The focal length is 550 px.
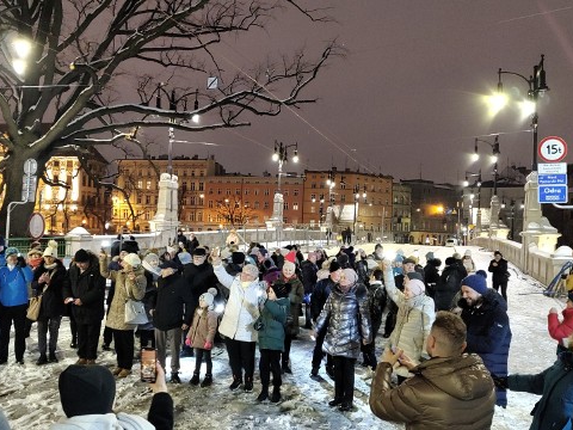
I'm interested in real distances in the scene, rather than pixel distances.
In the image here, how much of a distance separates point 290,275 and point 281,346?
1975mm

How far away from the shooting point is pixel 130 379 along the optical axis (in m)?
7.93

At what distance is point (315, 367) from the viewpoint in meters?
8.48

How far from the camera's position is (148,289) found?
28.8 feet

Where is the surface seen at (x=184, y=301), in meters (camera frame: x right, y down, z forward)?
(-1.47, 1.25, 7.90)

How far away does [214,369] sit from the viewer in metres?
8.73

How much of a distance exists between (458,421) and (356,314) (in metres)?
4.02

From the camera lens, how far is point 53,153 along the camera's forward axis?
22763mm

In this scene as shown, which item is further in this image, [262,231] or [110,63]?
[262,231]

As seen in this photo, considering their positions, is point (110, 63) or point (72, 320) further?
point (110, 63)

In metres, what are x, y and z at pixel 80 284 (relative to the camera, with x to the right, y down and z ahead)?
(-3.10, 1.05, 8.20)

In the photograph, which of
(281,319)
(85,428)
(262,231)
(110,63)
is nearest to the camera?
(85,428)

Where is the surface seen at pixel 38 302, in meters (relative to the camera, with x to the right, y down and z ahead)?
(-4.00, 1.42, 8.79)

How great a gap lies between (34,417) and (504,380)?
5.15 m

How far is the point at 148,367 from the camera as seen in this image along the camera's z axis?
9.95 ft

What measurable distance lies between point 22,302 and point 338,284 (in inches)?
198

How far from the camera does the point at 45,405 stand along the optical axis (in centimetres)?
672

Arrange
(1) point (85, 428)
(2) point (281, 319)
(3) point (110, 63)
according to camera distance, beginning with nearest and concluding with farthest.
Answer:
(1) point (85, 428)
(2) point (281, 319)
(3) point (110, 63)

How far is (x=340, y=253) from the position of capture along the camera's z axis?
44.4 ft

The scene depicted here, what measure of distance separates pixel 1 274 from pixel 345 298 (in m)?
5.41

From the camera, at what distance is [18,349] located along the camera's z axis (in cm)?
856

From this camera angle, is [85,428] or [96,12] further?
[96,12]

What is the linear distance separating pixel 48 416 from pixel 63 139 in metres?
18.6
